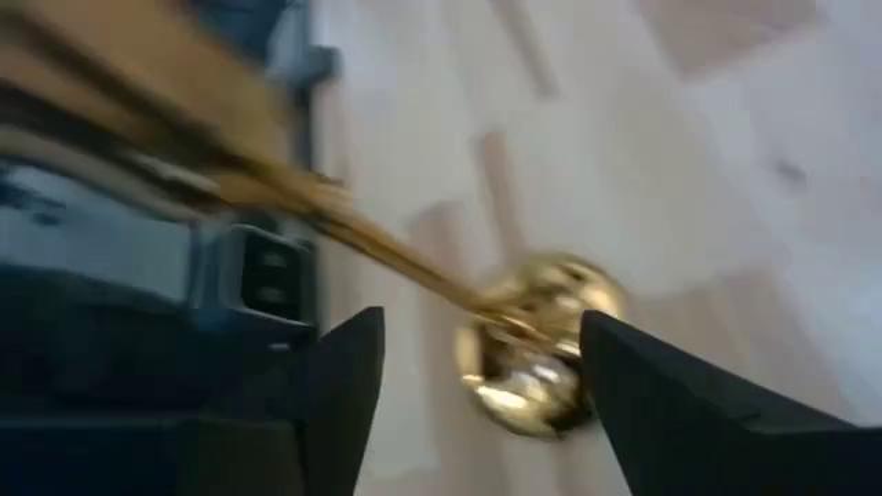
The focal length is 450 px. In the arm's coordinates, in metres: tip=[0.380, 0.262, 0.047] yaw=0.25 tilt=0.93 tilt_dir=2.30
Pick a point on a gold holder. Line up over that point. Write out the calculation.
Gold holder: at (518, 336)
Going straight down, the gripper lands at: (559, 364)
Error right in the image: about -0.014 m
Error up in the image: about 0.012 m
Image right, in the arm's axes = (cos(yaw), sin(yaw)) = (cos(0.25), sin(0.25)) = (0.969, 0.247)
Image up, in the arm's axes = (-sin(yaw), cos(yaw)) = (-0.247, 0.969)
Move = error right * image right + error up * image up = -0.014 * (0.969, 0.247) + 0.012 * (-0.247, 0.969) = (-0.017, 0.008) m
Goal = tip + move = (0.380, 0.262) + (-0.017, 0.008) = (0.363, 0.270) m
Length of the move = sqrt((-0.017)^2 + 0.008^2) = 0.019 m
Lined up to begin with (within 0.02 m)? 0.019 < 0.02, so yes
